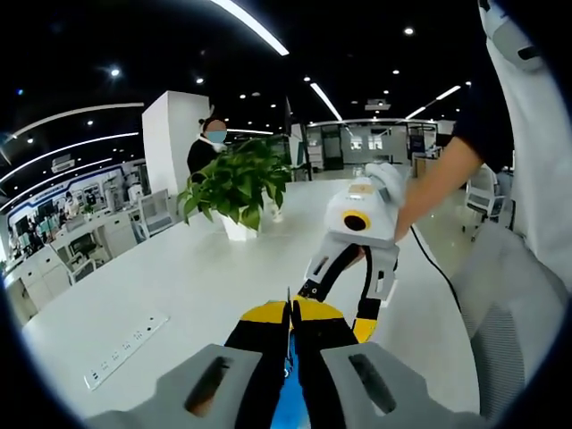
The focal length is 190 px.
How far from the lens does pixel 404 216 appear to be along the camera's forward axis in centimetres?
22.4

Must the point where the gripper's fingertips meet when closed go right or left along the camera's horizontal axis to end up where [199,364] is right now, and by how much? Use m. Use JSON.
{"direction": "left", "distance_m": 0.034}

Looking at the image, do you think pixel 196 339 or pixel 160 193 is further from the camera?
pixel 160 193

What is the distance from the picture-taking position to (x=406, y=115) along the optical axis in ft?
14.687

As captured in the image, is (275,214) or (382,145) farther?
(382,145)

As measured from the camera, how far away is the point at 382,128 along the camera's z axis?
4.875m

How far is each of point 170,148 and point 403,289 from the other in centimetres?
327.5

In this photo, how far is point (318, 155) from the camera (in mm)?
5554

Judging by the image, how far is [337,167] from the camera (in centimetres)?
561.6

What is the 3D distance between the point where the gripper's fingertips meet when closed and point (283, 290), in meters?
0.292

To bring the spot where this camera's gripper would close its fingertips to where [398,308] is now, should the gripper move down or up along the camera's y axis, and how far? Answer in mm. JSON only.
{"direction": "down", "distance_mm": 113}

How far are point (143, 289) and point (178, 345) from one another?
26.8 cm

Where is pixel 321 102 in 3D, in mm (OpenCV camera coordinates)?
(856, -3090, 4462)

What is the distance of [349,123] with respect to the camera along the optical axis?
16.768 ft

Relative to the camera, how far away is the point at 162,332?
259mm

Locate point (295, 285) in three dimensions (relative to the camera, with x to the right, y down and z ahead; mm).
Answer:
(12, 155, 397)

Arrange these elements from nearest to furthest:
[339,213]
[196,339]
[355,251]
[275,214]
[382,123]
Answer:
[339,213] → [355,251] → [196,339] → [275,214] → [382,123]

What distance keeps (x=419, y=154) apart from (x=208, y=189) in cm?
611.1

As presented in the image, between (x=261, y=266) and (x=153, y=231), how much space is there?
7.037ft

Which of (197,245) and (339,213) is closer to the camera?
(339,213)

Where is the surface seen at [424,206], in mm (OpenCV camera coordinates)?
(193, -13, 221)

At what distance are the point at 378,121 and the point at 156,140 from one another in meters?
5.776

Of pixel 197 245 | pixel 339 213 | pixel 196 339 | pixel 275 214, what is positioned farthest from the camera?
pixel 275 214

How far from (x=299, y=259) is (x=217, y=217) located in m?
0.655

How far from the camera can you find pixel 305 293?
8.12 inches

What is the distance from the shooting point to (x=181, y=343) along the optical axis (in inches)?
9.48

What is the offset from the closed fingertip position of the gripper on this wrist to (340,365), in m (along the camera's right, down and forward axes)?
(0.013, -0.010, -0.071)
